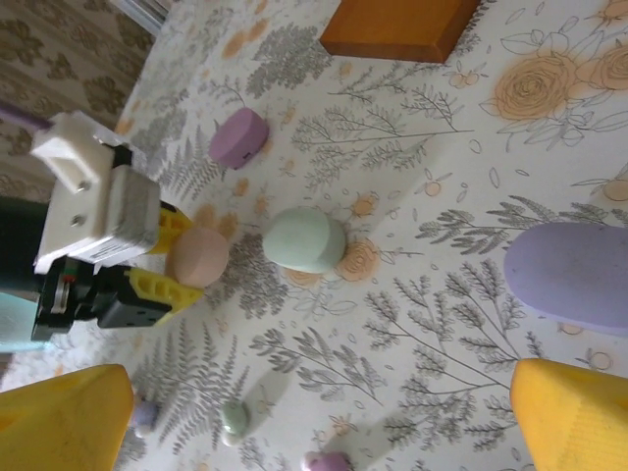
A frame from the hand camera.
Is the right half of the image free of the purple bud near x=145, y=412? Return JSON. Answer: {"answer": "yes"}
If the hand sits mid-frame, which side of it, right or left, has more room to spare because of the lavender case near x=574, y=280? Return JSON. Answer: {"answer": "left"}
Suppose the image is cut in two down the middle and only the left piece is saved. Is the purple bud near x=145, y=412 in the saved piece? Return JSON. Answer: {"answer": "yes"}
